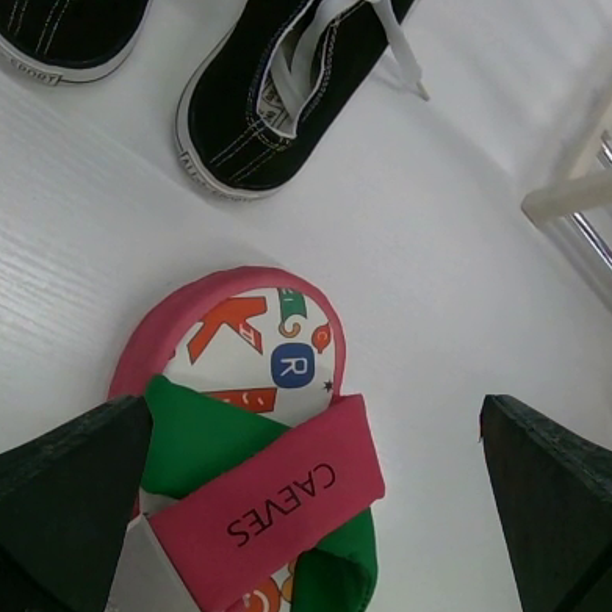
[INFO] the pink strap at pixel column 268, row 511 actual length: 91 millimetres
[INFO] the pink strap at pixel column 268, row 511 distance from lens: 233 millimetres
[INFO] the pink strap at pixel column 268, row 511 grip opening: 41 millimetres
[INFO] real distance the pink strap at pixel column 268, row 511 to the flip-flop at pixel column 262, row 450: 27 millimetres
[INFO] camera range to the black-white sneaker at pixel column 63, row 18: 229 millimetres
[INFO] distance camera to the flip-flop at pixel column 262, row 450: 250 millimetres
